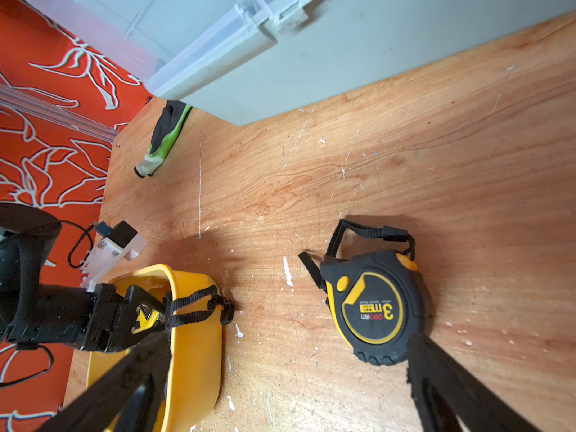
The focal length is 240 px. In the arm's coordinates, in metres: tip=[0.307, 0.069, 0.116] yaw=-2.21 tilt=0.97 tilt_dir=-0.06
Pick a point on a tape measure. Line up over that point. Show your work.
Tape measure: pixel (379, 302)
Where the gripper would land: (364, 328)
Offset right in the picture ≈ 0.011 m
Offset up in the picture ≈ 0.014 m
Picture right, in the arm's axes = (cos(yaw), sin(yaw)) = (cos(-2.21), sin(-2.21)) = (-0.597, -0.803)
Picture up, in the arm's axes = (-sin(yaw), cos(yaw)) = (0.803, -0.597)
Move = offset right × picture right + offset up × picture up = 0.011 × (-0.597, -0.803) + 0.014 × (0.803, -0.597) = (0.005, -0.017) m
New position = tip + move = (0.307, 0.069) + (0.005, -0.017) = (0.312, 0.052) m
Length of the move = √(0.005² + (-0.017)²) = 0.018 m
Lined up before the move (within 0.02 m)? 0.018 < 0.02, so yes
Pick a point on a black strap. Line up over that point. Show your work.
Black strap: pixel (175, 320)
Where the gripper would land: (364, 328)
Offset right in the picture ≈ -0.169 m
Offset up in the picture ≈ -0.006 m (measured parallel to the ground, though from here the point appears above the landing spot)
Picture right, in the arm's axes = (cos(yaw), sin(yaw)) = (cos(-2.21), sin(-2.21)) = (-0.597, -0.803)
Picture up, in the arm's axes = (-sin(yaw), cos(yaw)) = (0.803, -0.597)
Move = offset right × picture right + offset up × picture up = -0.169 × (-0.597, -0.803) + (-0.006) × (0.803, -0.597) = (0.096, 0.139) m
New position = tip + move = (0.307, 0.069) + (0.096, 0.139) = (0.403, 0.208) m
Length of the move = √(0.096² + 0.139²) = 0.169 m
Lined up before the move (within 0.02 m)? 0.169 ≥ 0.02, so no
